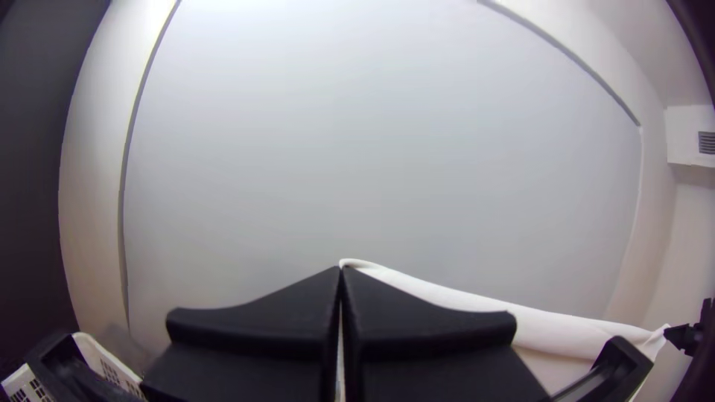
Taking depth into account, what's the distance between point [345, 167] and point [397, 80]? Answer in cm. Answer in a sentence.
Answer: Measured in 3D, the distance from point [345, 167] to point [397, 80] is 23.6 cm.
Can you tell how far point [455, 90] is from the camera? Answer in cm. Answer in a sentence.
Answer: In this image, the depth of point [455, 90] is roughly 51.5 cm.
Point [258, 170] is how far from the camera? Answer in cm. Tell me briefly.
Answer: The range from the camera to point [258, 170] is 55.6 cm.
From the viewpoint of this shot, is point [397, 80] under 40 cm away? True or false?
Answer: False.
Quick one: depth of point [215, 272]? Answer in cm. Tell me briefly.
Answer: The depth at point [215, 272] is 58.4 cm.
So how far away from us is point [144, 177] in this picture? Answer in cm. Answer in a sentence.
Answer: From the look of it, point [144, 177] is 57.4 cm from the camera.
